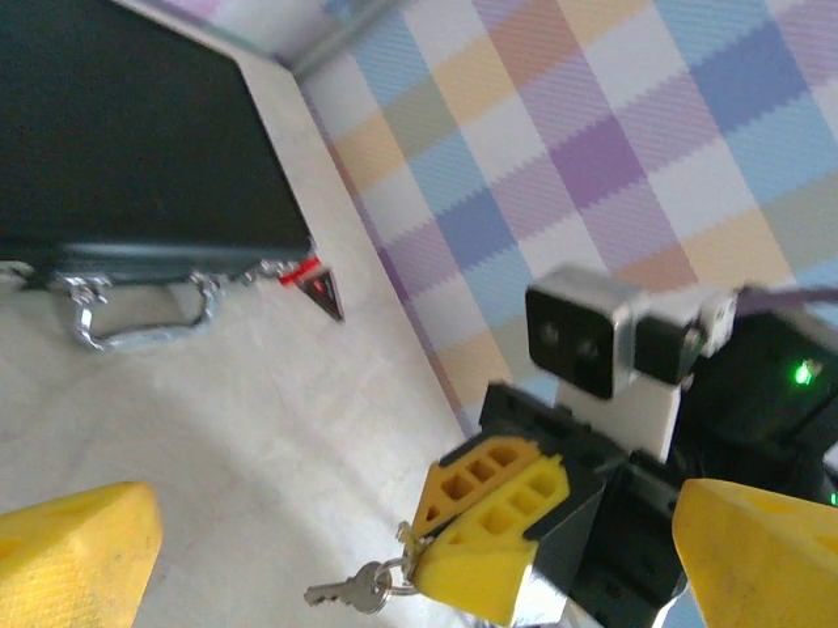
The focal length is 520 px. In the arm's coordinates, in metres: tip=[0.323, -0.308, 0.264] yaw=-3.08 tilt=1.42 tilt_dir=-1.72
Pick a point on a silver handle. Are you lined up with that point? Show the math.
Silver handle: pixel (132, 321)
Going straight down, the gripper lands: left of the picture
Error right in the picture ≈ 0.004 m
Error up in the picture ≈ 0.210 m
Picture right, in the arm's axes = (cos(yaw), sin(yaw)) = (cos(-3.08), sin(-3.08)) = (-0.998, -0.062)
Picture up, in the arm's axes = (-sin(yaw), cos(yaw)) = (0.062, -0.998)
Move = error right * picture right + error up * picture up = 0.004 * (-0.998, -0.062) + 0.210 * (0.062, -0.998) = (0.009, -0.210) m
Goal = tip + move = (0.323, -0.308) + (0.009, -0.210) = (0.332, -0.518) m
Length of the move = sqrt(0.009^2 + (-0.210)^2) = 0.210 m
Lined up (within 0.02 m)? 0.210 >= 0.02, so no
